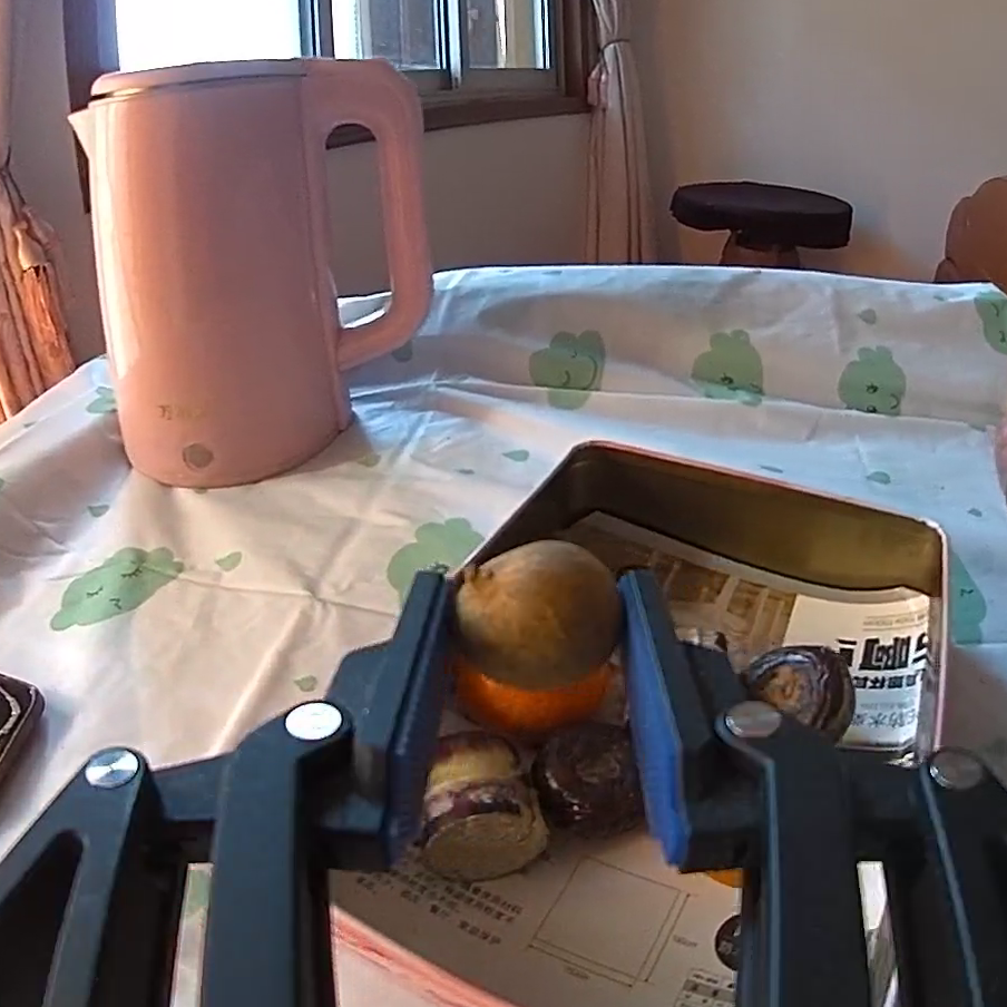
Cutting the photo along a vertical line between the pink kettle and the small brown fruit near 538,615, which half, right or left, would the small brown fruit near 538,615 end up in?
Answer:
right
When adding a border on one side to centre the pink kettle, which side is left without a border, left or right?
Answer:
right
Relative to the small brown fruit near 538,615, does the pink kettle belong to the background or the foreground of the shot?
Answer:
the background
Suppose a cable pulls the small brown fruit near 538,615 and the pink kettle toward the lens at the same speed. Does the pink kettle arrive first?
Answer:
no
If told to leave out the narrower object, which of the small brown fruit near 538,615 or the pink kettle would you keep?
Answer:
the pink kettle
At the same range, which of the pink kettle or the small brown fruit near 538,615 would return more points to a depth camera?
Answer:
the pink kettle
